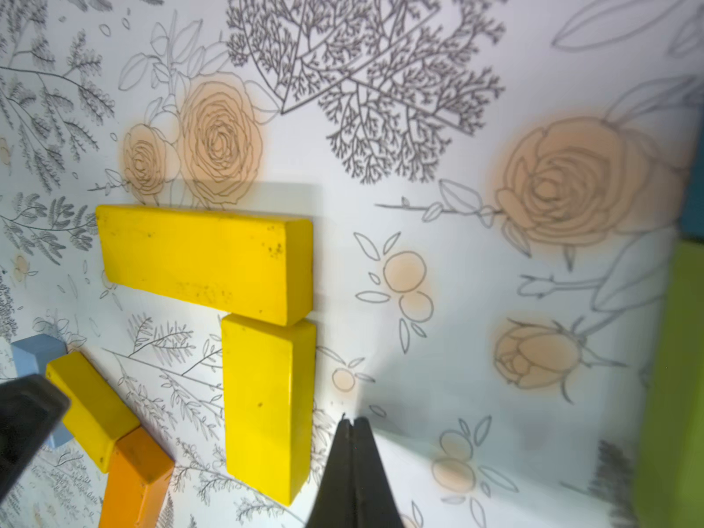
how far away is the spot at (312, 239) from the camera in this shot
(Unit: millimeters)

About 95 millimeters.

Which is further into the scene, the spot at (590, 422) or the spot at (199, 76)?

The spot at (199, 76).

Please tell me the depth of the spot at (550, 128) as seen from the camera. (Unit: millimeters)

About 67 millimeters.

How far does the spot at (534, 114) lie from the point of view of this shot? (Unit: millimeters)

About 68 millimeters.

